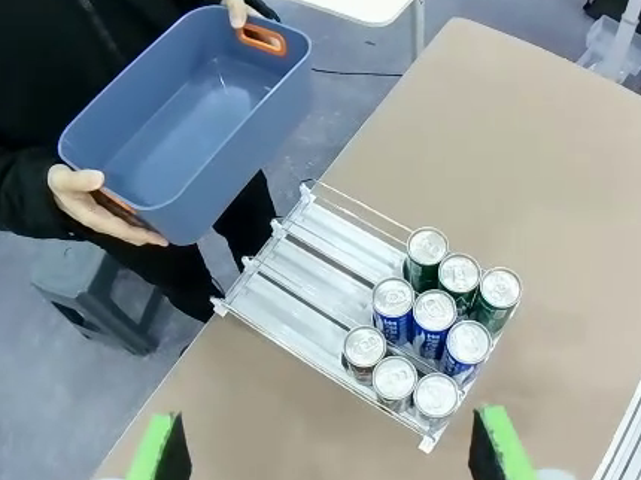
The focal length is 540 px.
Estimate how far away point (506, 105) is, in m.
0.904
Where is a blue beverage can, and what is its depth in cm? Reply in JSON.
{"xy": [392, 300], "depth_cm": 62.7}
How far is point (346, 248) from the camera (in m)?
0.815
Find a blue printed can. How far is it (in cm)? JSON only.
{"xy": [468, 339], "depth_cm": 59.4}
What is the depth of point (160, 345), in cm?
173.5
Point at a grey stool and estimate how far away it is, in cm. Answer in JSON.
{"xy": [75, 272], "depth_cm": 142.3}
